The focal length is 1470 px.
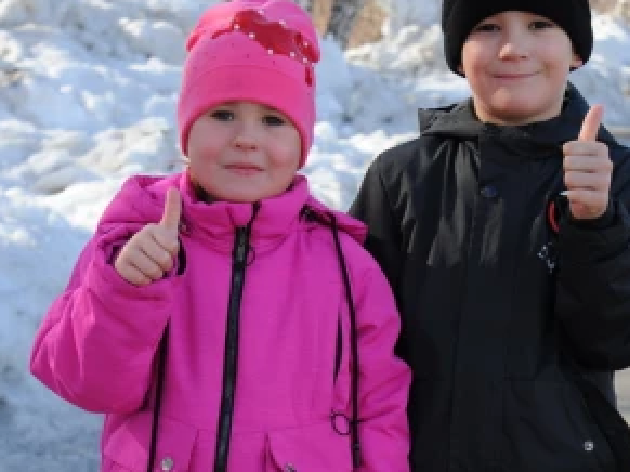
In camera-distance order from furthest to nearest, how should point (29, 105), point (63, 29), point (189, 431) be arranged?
point (63, 29) > point (29, 105) > point (189, 431)

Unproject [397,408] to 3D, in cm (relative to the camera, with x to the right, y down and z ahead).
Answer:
(13, 28, 235)

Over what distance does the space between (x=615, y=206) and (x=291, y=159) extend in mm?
550

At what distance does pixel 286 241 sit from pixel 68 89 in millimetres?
9693

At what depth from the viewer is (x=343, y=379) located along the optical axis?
2335mm

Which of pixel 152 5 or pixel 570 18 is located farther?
pixel 152 5

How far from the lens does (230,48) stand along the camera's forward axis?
8.07ft

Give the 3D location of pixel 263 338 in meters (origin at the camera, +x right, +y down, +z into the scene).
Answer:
(-0.08, 0.16, 2.32)

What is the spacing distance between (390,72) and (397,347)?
16.0 metres

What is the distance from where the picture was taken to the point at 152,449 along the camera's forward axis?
2.30 meters

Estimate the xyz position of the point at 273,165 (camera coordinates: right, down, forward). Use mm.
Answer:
(-67, -115, 2427)

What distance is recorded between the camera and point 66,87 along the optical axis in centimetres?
1188

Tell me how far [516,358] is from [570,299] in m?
0.15

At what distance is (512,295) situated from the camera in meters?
2.40

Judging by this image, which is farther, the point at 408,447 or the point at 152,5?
the point at 152,5

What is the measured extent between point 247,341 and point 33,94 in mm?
9544

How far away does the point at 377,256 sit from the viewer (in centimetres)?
253

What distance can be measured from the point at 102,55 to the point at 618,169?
11.4 m

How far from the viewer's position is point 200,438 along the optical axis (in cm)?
228

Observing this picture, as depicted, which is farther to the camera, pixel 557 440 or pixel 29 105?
pixel 29 105

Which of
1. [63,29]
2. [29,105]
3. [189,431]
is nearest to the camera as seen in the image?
[189,431]

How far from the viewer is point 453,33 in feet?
8.41

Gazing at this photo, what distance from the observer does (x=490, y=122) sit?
254 cm
